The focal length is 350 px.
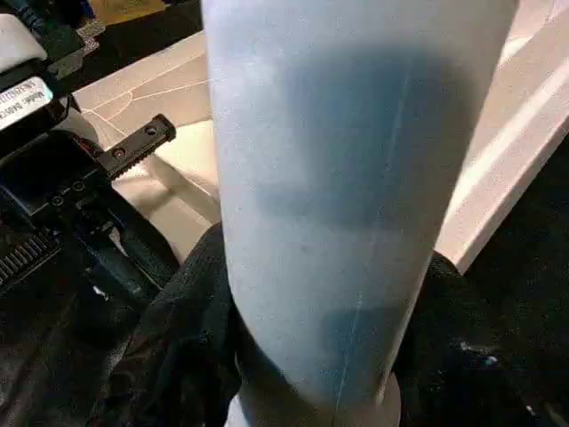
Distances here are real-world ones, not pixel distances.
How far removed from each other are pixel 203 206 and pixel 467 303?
0.215m

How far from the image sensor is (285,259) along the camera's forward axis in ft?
0.187

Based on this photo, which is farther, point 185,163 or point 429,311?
point 185,163

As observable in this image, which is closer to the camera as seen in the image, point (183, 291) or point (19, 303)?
point (183, 291)

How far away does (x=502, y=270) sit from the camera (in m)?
0.227

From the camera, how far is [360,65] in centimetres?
4.1

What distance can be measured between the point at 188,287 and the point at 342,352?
33 millimetres

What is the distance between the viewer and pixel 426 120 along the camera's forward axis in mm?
45

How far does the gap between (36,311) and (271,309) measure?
0.832ft

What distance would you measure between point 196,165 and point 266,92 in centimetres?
27.4

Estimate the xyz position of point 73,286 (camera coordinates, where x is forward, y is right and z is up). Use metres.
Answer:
(0.256, -0.155, -0.052)

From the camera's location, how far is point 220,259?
7.9cm

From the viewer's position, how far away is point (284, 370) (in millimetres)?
70

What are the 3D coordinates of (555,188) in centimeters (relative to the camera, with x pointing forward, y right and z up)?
(26.8, 20.8, 2.1)

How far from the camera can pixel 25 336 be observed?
22.9 centimetres

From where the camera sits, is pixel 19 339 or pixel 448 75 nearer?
pixel 448 75

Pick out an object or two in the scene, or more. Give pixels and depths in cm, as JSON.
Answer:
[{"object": "leg", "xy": [356, 178], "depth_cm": 4.8}]

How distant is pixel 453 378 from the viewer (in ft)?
0.202
